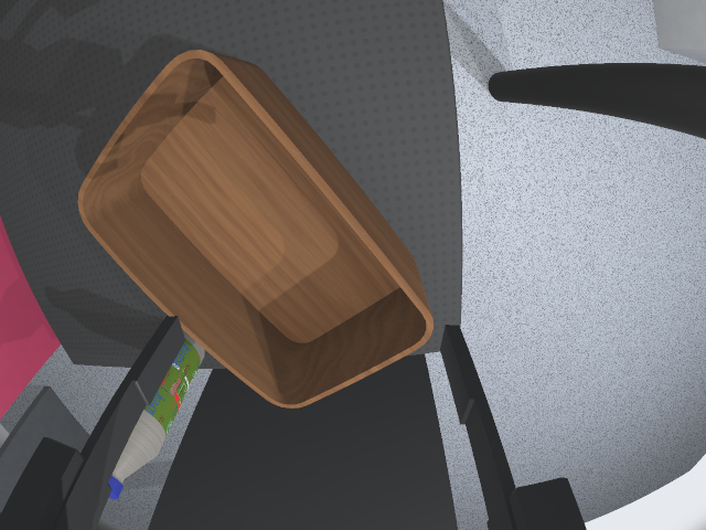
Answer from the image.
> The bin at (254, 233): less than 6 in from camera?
no
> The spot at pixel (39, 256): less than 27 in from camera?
yes
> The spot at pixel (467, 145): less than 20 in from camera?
no
